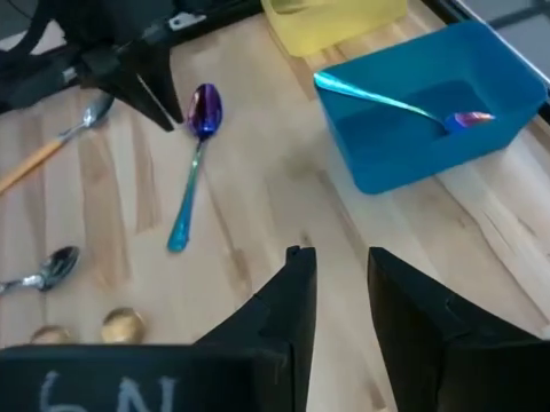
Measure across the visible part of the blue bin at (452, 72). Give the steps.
Real span ≈ 13.5 cm
Edge pixels: (413, 39), (457, 163)
Apparent span = √((457 − 413)² + (163 − 39)²) = 132 px
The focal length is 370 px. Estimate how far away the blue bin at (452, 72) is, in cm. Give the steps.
Depth = focal length × real span / apparent span = 370 × 13.5 / 132 = 37.8 cm
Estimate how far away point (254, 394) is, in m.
0.036
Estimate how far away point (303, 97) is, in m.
0.448
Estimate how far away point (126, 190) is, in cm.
41.7
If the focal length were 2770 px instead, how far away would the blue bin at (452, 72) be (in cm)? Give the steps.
Depth = focal length × real span / apparent span = 2770 × 13.5 / 132 = 283.3 cm
